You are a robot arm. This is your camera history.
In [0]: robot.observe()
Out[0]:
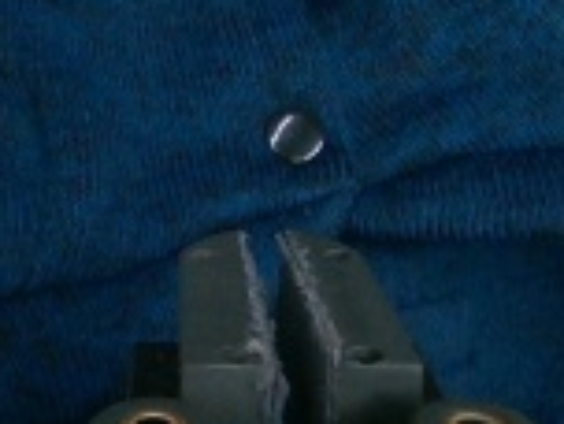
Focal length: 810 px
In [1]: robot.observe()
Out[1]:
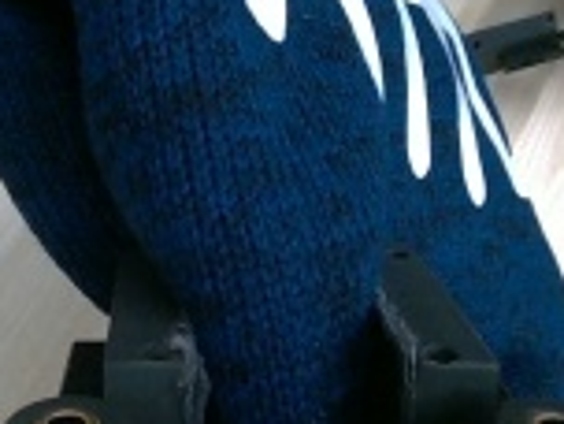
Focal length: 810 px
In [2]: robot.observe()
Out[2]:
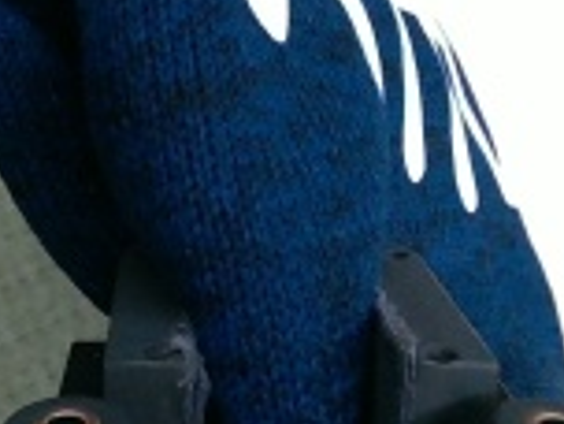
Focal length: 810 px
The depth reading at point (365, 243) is 9.3 centimetres.
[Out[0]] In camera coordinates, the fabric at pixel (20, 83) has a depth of 16.9 centimetres.
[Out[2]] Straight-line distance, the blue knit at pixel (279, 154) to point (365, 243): 1.5 centimetres.
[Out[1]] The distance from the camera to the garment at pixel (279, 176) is 8.5 centimetres.
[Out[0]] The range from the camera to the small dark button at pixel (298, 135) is 17.8 centimetres.
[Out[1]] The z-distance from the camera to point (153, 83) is 8.2 centimetres.
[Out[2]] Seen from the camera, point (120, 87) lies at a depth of 8.4 centimetres.
